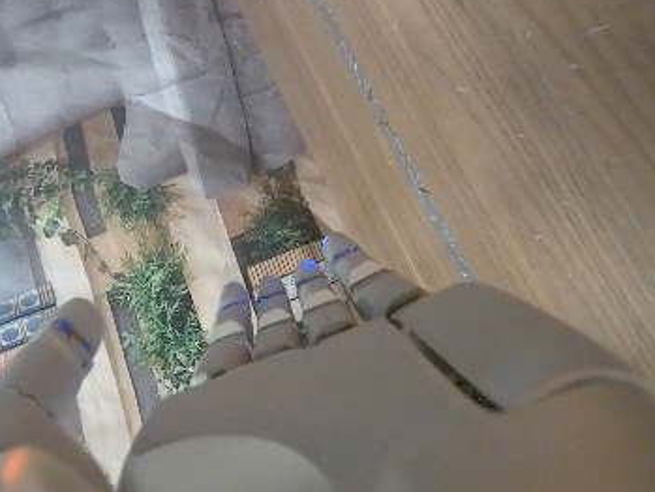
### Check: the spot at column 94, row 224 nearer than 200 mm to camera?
nope

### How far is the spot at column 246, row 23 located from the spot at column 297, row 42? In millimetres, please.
211 mm

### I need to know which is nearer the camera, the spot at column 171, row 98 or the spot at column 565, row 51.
the spot at column 565, row 51

